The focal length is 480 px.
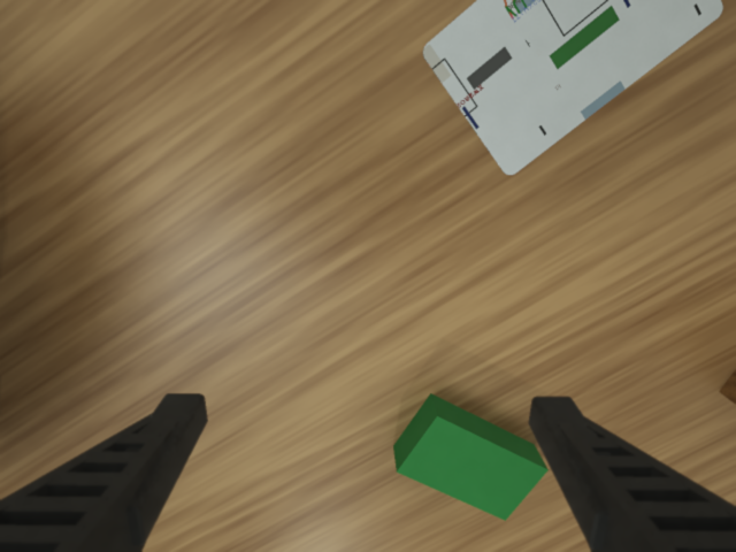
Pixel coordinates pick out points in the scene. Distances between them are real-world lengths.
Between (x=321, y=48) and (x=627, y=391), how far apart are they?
18.5 centimetres

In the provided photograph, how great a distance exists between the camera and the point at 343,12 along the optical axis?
6.03 inches

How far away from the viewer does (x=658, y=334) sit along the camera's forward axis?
197 millimetres

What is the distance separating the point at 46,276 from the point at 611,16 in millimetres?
218

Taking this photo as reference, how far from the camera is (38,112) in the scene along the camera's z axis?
16.0cm

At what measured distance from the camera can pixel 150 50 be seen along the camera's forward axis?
0.507 feet

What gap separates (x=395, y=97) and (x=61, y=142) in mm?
115

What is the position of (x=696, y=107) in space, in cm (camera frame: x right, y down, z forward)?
(11.5, -5.9, 16.7)

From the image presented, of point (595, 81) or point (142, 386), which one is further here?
point (142, 386)

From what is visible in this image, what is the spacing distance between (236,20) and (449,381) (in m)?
0.155

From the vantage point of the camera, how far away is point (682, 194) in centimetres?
17.8

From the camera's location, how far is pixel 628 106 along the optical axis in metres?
0.166

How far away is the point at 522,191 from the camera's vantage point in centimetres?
17.5

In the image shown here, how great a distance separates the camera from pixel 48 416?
199mm

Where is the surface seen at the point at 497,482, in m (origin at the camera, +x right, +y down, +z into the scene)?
(0.054, 0.086, 0.199)

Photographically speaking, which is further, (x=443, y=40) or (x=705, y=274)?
(x=705, y=274)

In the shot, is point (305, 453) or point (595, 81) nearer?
point (595, 81)

